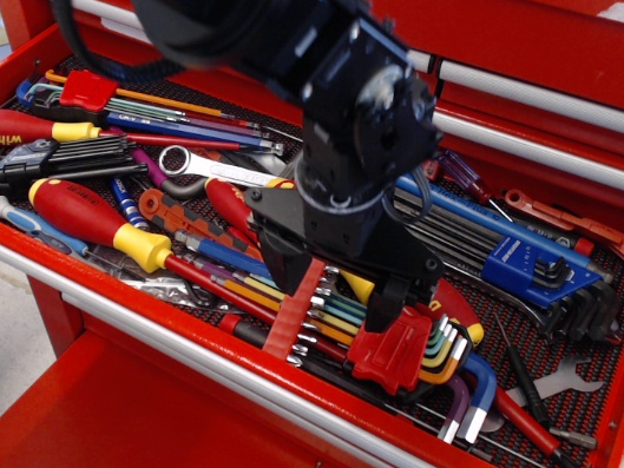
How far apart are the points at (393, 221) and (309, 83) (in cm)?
13.8
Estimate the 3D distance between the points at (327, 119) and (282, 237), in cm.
9.9
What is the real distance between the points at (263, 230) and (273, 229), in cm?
0.5
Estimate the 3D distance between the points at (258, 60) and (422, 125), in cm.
8.6
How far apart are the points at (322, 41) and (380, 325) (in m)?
0.19
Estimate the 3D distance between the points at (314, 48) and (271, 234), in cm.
15.3
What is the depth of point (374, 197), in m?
0.29
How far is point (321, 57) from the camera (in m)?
0.21
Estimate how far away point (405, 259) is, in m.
0.33
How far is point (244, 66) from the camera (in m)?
0.20
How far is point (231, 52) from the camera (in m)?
0.17
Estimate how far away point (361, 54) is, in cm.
21.7
